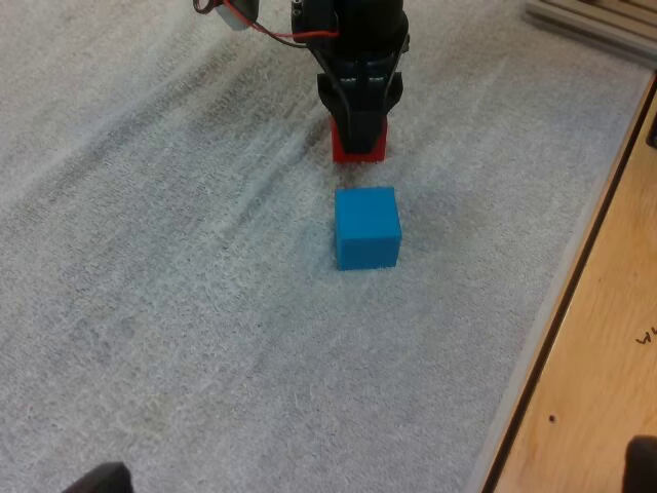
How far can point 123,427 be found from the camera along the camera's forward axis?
0.40 m

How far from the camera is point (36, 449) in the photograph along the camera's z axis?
0.39 metres

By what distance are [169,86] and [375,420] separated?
0.37 meters

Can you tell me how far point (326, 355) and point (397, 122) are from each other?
235mm

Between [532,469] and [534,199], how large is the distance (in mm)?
214

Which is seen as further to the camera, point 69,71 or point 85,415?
point 69,71

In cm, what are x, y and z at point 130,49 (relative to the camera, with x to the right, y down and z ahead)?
(-20.6, -20.4, 61.7)

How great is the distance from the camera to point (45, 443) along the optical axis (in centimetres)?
39.2

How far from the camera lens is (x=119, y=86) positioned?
0.59m

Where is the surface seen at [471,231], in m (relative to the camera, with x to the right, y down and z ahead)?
(0.100, -0.020, 0.481)

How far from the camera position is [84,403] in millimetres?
407

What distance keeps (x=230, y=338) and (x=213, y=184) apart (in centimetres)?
14.7

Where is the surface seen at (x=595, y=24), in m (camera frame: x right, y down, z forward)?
(0.245, -0.225, 0.607)

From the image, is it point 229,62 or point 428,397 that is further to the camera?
point 229,62

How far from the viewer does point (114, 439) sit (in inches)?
15.45

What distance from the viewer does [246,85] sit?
586 millimetres

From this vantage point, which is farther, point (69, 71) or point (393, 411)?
point (69, 71)

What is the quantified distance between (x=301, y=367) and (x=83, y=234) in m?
0.21

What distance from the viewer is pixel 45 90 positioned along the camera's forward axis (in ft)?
1.91

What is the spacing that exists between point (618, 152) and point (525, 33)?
173 millimetres

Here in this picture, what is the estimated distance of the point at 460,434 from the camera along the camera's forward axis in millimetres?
389
